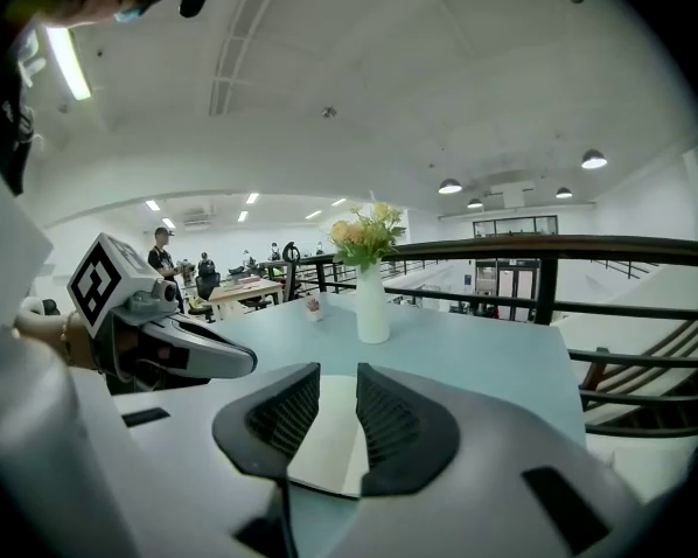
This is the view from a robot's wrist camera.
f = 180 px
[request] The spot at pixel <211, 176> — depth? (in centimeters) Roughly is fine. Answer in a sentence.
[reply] The depth of the spot at pixel <211, 176> is 185 cm.
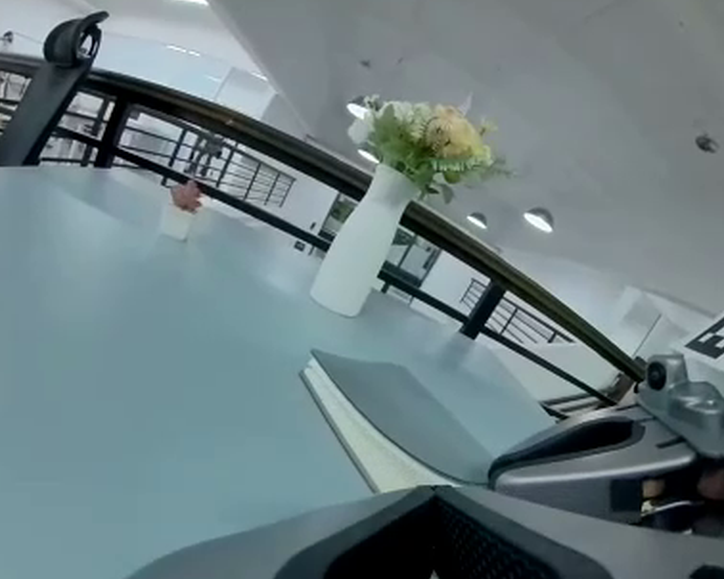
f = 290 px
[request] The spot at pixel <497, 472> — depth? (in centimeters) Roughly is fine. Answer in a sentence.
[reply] The depth of the spot at pixel <497, 472> is 13 cm.
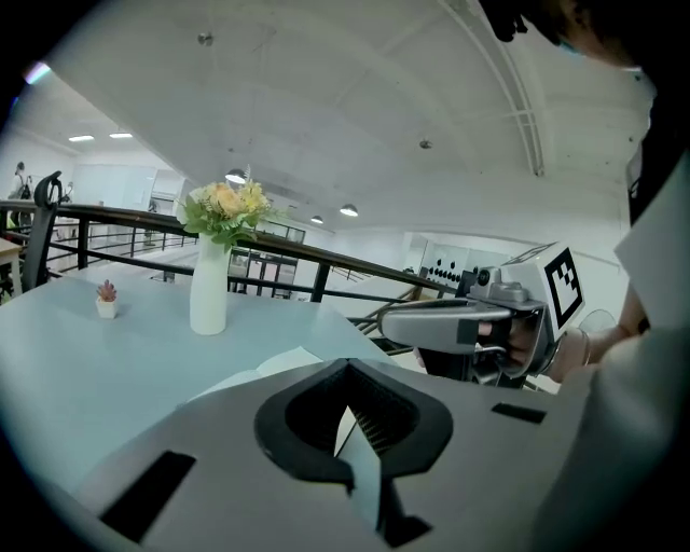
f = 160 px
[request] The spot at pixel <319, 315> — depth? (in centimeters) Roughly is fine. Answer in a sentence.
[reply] The depth of the spot at pixel <319, 315> is 68 cm.
